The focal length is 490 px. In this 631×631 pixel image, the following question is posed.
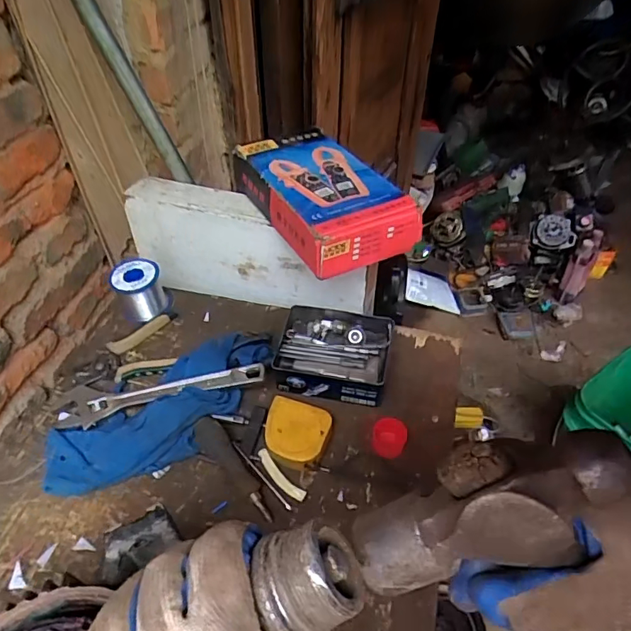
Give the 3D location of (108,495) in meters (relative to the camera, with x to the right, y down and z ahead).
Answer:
(-0.209, 0.183, 0.498)

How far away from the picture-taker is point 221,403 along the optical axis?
0.551 metres

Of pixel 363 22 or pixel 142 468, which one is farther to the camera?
pixel 363 22

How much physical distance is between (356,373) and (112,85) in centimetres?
43.5

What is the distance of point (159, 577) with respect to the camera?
8.08 inches

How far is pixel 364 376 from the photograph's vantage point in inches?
21.54

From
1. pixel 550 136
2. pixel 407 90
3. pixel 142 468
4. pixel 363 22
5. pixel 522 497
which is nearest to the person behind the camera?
pixel 522 497

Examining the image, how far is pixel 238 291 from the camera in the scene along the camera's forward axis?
2.266 ft

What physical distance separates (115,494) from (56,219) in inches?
15.99

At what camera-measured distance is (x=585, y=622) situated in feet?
0.664

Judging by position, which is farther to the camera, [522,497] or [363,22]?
[363,22]

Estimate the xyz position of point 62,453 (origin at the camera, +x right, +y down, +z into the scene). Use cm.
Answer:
(-26.1, 14.2, 50.8)

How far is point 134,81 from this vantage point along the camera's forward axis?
54.9 centimetres

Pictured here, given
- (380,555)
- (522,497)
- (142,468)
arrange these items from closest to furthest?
1. (522,497)
2. (380,555)
3. (142,468)

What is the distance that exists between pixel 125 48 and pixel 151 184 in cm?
15.7

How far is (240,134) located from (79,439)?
50.4 cm

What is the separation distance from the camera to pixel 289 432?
0.518 m

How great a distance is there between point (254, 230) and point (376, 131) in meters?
0.414

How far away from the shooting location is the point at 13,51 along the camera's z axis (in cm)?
55.4

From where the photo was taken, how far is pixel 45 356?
75.4cm

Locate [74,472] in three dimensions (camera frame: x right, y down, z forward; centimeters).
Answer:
(-23.8, 15.6, 48.7)

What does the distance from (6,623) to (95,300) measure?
0.631 m

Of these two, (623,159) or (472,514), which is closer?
(472,514)
